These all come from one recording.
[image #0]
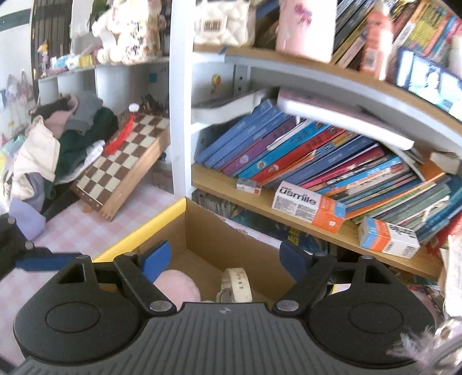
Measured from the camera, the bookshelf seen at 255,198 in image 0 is 452 mm away.
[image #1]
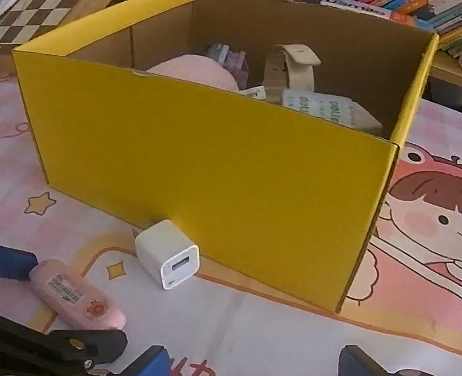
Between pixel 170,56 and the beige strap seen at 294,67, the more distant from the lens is pixel 170,56.
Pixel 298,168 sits 180 mm from the camera.
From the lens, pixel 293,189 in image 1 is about 188 mm away.
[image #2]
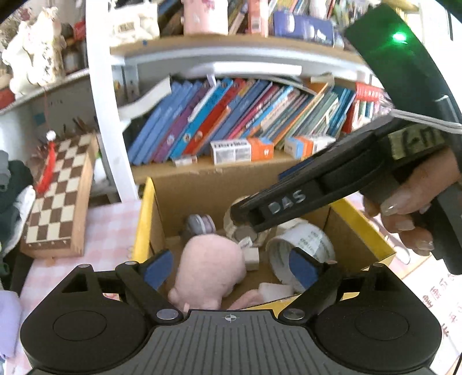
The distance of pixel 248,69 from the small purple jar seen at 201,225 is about 291 mm.
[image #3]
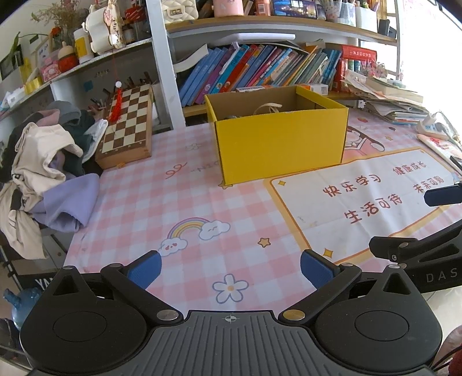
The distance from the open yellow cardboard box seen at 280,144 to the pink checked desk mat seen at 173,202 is 199 mm.
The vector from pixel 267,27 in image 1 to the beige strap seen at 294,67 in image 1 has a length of 80 mm.
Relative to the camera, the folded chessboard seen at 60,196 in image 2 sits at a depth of 310 mm.
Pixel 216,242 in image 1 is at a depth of 239 mm.
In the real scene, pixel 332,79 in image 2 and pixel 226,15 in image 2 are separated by 418 mm, point to point.
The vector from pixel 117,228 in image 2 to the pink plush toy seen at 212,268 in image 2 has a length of 236 mm.
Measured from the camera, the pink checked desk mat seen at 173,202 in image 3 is 338 mm away.
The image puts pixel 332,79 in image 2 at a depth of 560 mm.
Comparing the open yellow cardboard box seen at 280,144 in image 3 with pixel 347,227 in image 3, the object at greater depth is the open yellow cardboard box seen at 280,144 in image 3.
